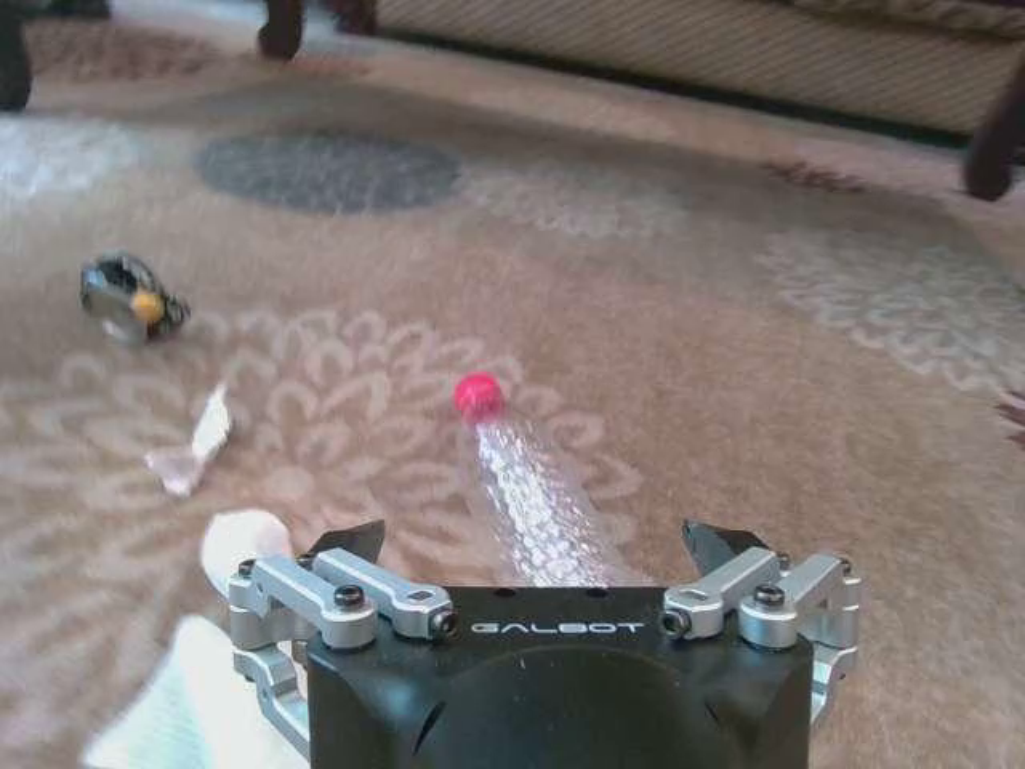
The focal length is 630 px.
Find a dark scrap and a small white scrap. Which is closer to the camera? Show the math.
Dark scrap: at (130, 298), depth: about 44.8 cm
Small white scrap: at (212, 426), depth: about 39.9 cm
Compare the depths: 39.9 < 44.8
Answer: small white scrap
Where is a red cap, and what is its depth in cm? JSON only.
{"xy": [478, 396], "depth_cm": 41.4}
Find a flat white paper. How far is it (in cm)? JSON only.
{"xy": [210, 657], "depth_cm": 26.0}
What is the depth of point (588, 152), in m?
1.097
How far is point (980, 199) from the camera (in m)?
1.195
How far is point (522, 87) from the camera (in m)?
1.536
